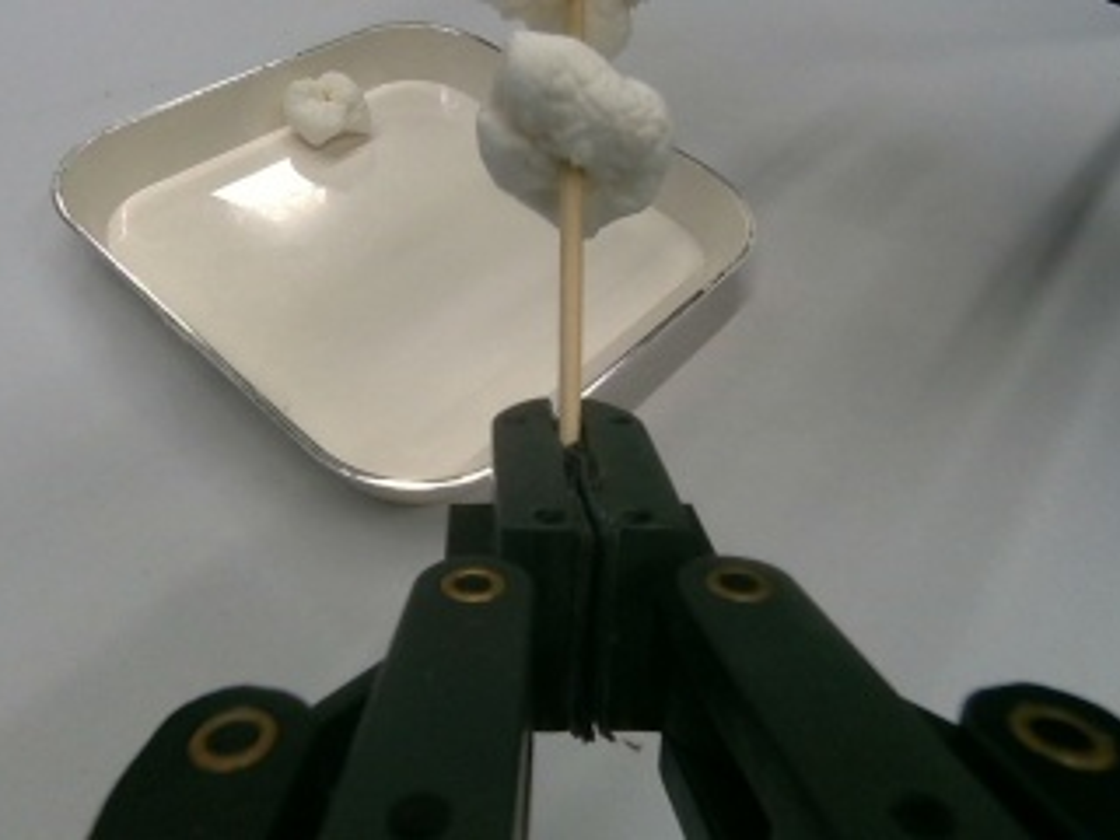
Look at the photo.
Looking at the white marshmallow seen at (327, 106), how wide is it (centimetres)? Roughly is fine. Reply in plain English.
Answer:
The real-world width of the white marshmallow seen at (327, 106) is close to 2cm.
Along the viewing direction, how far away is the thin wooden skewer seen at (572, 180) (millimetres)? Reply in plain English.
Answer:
The distance between the lens and the thin wooden skewer seen at (572, 180) is 115mm.
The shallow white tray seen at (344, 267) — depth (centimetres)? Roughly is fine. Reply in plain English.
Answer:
The depth of the shallow white tray seen at (344, 267) is 21cm.
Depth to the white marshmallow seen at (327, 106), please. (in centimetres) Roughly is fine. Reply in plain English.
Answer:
Seen from the camera, the white marshmallow seen at (327, 106) lies at a depth of 23cm.
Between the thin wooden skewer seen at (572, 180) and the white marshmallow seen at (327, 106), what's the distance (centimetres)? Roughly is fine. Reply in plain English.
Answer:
The distance from the thin wooden skewer seen at (572, 180) to the white marshmallow seen at (327, 106) is 14cm.
